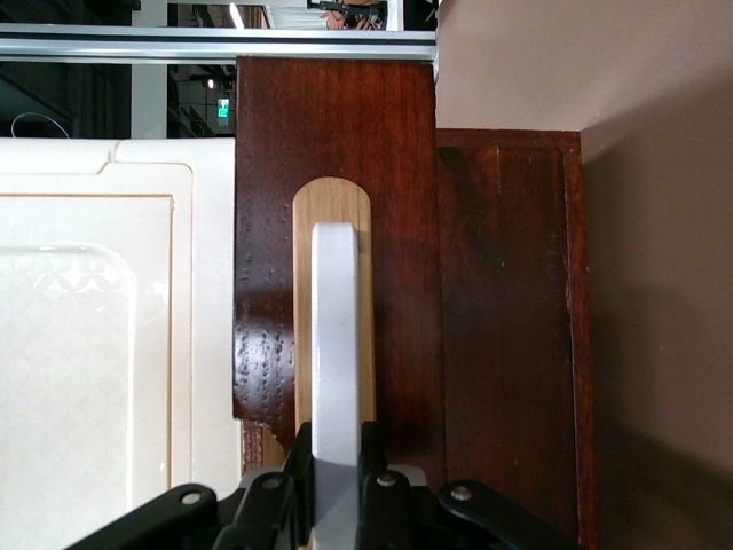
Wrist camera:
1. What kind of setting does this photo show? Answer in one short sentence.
It is an indoor space with wooden and white panels beside a plain wall.
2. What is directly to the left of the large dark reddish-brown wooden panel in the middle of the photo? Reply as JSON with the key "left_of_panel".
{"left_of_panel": "a white panel with raised, patterned detail"}
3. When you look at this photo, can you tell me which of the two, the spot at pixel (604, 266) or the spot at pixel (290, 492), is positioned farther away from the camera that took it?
It's the spot at pixel (604, 266).
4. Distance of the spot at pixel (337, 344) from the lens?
The spot at pixel (337, 344) sits about 139mm away.
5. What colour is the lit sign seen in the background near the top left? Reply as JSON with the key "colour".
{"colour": "green"}
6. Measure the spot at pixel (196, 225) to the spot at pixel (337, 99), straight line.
About 131mm, straight-line.
